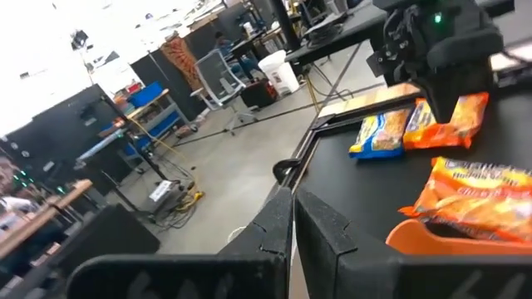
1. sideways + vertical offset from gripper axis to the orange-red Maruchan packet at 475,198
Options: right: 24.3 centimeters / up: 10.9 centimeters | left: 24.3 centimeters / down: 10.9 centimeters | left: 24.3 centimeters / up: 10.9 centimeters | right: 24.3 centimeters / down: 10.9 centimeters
right: 24.3 centimeters / down: 10.9 centimeters
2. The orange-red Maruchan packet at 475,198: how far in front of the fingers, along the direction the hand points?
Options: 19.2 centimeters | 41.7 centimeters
19.2 centimeters
